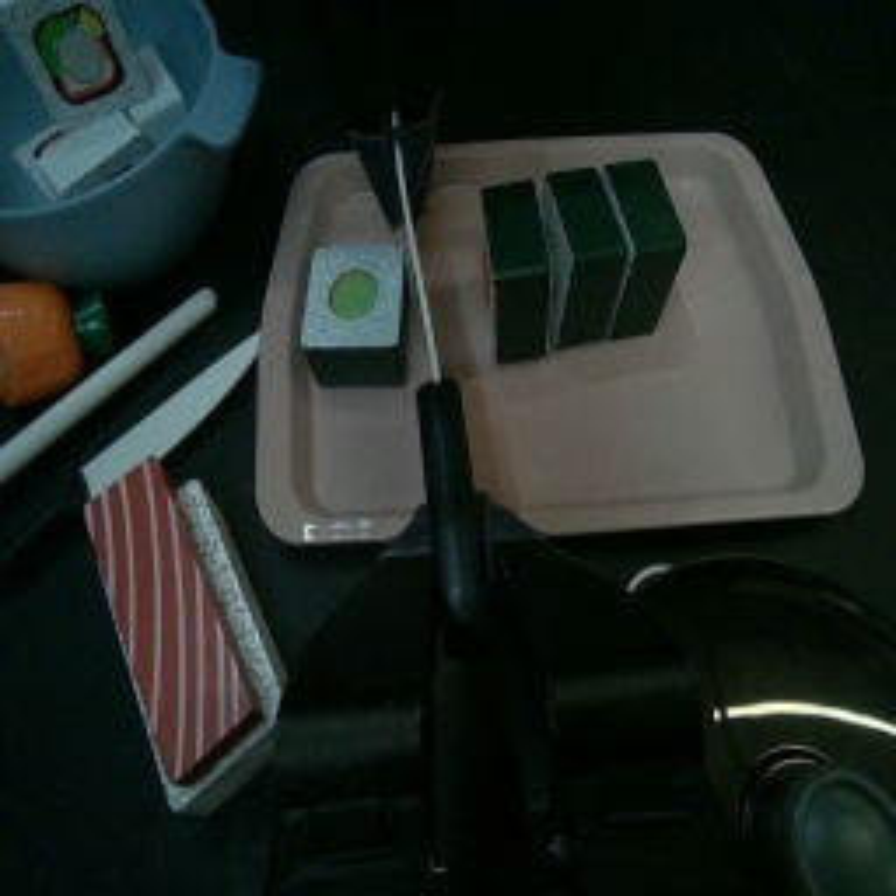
Suppose the planner flips the frame vertically. Which side, left or right, holds the blue bowl at <134, 225>? Return JSON. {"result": "left"}
Sliding the pink tray at <736, 407> straight sideways out of the frame, which way is the shorter trip, right or left? Return JSON. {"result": "right"}
